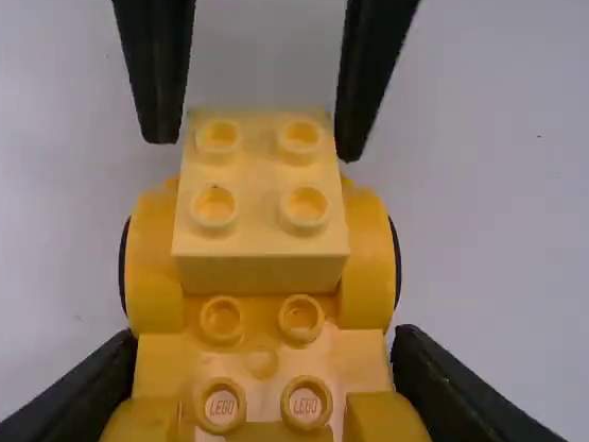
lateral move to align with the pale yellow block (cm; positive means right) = -0.2
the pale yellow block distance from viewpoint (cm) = 8.4
